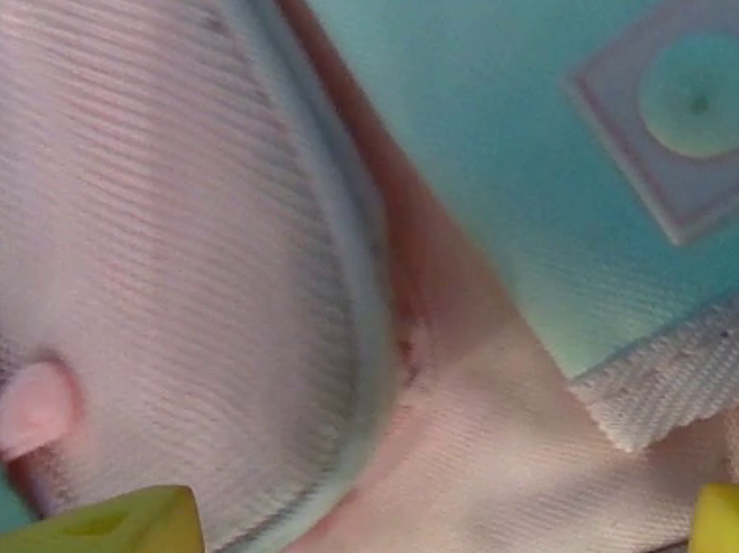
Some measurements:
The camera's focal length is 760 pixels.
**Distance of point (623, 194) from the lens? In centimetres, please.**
Approximately 8.6 centimetres

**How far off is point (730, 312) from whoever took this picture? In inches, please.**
Approximately 3.2 inches

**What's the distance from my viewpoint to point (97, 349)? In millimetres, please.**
Approximately 132 millimetres

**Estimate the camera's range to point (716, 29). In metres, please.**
Approximately 0.078 metres

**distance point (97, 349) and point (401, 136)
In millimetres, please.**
Approximately 67 millimetres

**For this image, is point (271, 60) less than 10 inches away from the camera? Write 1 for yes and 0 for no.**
1

